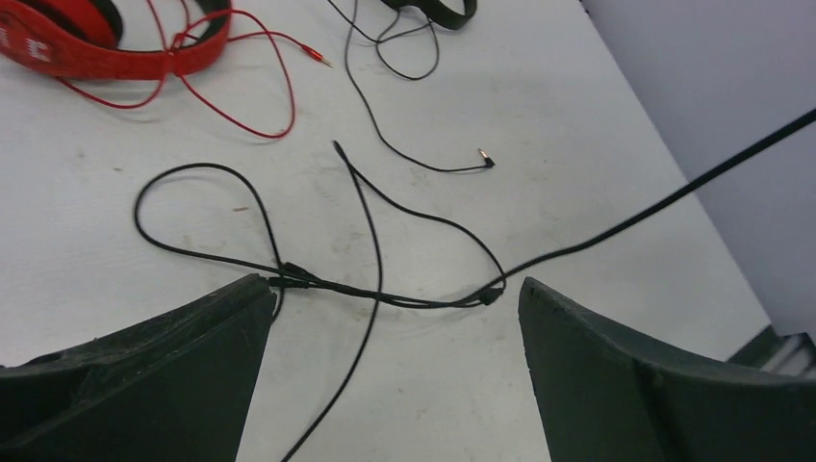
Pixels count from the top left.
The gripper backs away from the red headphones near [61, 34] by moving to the right.
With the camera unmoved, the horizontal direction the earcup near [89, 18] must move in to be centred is right.
